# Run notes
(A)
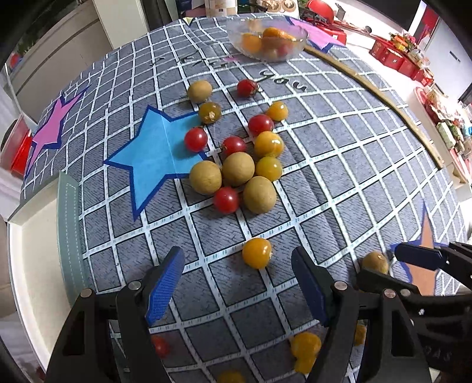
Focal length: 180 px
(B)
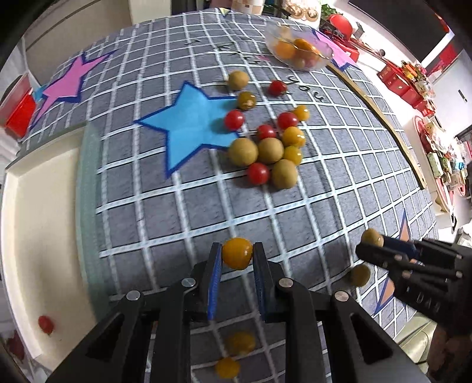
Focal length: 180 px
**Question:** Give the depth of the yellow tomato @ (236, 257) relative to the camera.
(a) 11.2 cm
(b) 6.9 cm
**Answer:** a

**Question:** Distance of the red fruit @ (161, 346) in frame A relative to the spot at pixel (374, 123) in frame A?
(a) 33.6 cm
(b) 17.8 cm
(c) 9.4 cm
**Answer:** a

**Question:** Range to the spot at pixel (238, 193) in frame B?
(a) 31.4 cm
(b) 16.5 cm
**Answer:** b

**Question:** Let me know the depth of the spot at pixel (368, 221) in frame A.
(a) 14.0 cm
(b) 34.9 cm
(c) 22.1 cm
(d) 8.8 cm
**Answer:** a

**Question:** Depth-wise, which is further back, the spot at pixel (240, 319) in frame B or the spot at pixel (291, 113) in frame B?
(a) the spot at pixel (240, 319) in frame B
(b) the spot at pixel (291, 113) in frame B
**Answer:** b

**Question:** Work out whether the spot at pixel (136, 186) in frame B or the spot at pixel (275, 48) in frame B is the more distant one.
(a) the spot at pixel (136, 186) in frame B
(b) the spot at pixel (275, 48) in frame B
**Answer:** b

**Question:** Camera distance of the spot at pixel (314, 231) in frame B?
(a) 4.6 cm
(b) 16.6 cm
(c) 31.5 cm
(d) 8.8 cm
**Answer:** b

